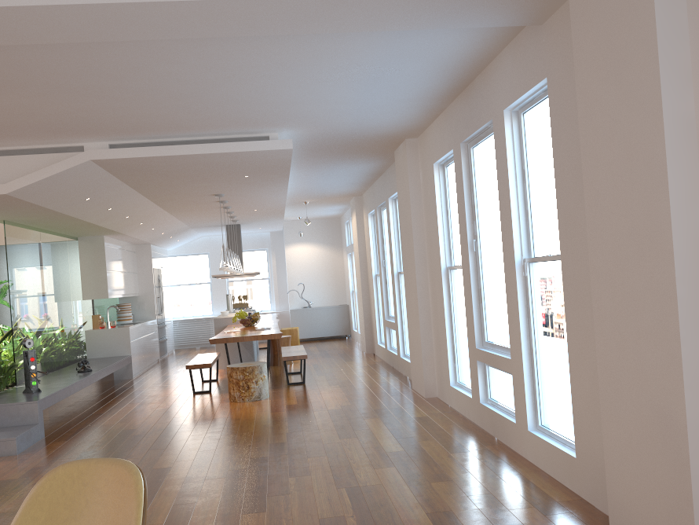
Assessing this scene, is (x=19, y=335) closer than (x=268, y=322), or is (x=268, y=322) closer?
(x=19, y=335)

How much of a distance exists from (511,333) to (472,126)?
1643 mm

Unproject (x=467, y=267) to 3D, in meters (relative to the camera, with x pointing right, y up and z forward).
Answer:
(0.98, -0.04, 5.75)

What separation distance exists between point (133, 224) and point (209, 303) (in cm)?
592

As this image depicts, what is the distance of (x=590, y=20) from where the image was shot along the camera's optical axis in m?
3.08

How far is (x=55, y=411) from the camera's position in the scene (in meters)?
7.95

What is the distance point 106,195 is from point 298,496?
4.85 m

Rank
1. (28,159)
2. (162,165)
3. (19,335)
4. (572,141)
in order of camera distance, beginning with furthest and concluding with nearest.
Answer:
(19,335), (162,165), (28,159), (572,141)

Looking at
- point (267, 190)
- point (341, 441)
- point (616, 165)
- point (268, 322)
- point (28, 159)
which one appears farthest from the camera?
point (268, 322)

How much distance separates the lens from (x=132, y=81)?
4.63 m

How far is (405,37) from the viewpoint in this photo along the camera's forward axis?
4183mm

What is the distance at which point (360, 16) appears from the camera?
3.59 m

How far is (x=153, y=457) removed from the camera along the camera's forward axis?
5496mm

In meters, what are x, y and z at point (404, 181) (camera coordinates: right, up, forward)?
(0.59, 0.88, 7.53)

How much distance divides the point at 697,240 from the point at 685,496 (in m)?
0.95

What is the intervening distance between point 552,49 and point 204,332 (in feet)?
43.6

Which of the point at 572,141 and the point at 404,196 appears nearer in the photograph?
the point at 572,141

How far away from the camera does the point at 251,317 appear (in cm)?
1021

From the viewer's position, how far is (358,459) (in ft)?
16.3

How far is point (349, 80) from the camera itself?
4.99m

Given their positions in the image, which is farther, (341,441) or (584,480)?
(341,441)

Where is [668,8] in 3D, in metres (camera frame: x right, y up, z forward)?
(1.18, 0.94, 2.58)

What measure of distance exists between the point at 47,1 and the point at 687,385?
3127 millimetres
